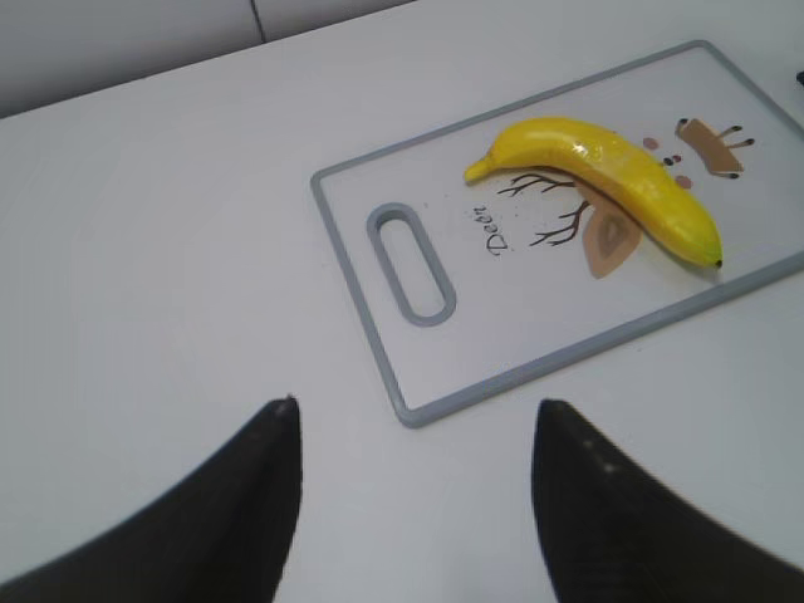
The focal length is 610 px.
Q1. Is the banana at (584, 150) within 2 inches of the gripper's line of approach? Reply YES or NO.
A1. NO

